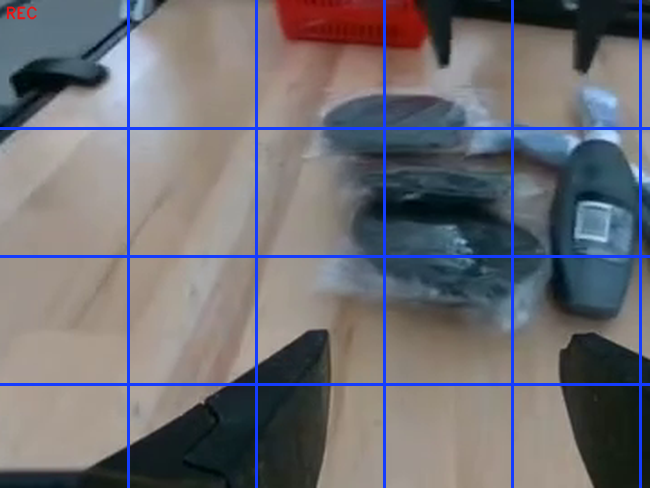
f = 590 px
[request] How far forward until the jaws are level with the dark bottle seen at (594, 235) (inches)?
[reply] 7 inches.
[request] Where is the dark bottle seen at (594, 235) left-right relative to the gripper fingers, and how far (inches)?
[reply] About 4 inches to the right.
